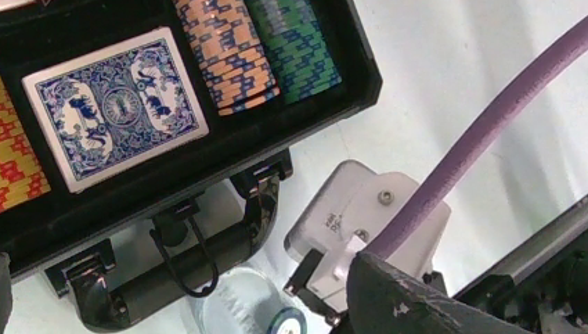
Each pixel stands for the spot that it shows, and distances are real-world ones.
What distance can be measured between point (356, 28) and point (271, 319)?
19.1 centimetres

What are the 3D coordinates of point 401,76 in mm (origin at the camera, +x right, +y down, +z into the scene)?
(78, -67, 477)

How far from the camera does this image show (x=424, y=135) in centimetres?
48.6

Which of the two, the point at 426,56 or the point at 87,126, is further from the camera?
the point at 426,56

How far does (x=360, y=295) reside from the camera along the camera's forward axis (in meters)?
0.141

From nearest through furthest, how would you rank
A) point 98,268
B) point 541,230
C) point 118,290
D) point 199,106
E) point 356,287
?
1. point 356,287
2. point 98,268
3. point 118,290
4. point 199,106
5. point 541,230

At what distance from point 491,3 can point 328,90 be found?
0.759 feet

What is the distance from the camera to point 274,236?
39.9cm

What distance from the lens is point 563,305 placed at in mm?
543

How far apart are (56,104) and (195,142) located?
83 millimetres

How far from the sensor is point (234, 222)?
382 mm

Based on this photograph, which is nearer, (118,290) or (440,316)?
(440,316)

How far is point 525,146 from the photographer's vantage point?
1.823 ft

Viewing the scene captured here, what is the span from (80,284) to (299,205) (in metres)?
0.171

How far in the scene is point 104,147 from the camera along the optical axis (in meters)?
0.309

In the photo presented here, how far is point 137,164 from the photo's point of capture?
1.047 ft

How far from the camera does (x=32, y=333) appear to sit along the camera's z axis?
303 mm

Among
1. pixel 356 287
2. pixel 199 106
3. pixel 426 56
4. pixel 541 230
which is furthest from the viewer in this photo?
pixel 541 230

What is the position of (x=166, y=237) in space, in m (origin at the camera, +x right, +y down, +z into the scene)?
(-0.072, 0.040, 0.329)

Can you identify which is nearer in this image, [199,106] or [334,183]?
[334,183]

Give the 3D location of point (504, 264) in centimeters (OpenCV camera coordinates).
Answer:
(17.1, 8.2, 53.1)

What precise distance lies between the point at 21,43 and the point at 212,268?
16.3cm

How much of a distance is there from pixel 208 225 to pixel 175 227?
4.2cm
